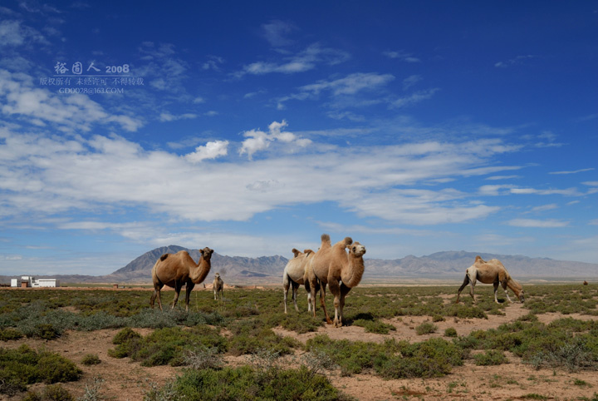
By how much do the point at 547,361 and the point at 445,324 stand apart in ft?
24.6

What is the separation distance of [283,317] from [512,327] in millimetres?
9174

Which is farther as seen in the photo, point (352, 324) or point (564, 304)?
point (564, 304)

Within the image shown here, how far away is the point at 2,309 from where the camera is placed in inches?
822

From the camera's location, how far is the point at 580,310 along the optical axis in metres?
20.7

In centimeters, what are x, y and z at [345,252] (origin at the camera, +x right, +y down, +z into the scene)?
(180, 203, 1504)

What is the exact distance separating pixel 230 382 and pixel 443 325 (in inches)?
479

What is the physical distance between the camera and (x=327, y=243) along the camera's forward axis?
16.2 meters

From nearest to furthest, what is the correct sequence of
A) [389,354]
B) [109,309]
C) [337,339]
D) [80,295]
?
[389,354] < [337,339] < [109,309] < [80,295]

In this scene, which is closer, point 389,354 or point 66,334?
point 389,354

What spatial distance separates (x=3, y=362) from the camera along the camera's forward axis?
8492 mm

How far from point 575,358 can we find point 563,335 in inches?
104

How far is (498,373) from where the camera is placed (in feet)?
30.3

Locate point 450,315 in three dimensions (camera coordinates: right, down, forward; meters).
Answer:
(7.52, 5.71, 19.09)

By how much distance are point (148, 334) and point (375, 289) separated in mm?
41706

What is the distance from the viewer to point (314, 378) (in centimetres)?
735

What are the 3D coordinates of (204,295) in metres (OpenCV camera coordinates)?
(-8.69, 8.76, 35.47)

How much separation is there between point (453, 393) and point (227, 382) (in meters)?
4.59

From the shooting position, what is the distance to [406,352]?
33.5 feet

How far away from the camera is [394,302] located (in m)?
27.4

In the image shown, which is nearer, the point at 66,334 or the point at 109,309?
the point at 66,334

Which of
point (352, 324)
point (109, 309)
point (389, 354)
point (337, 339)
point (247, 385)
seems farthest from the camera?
point (109, 309)

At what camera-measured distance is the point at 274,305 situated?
80.2ft
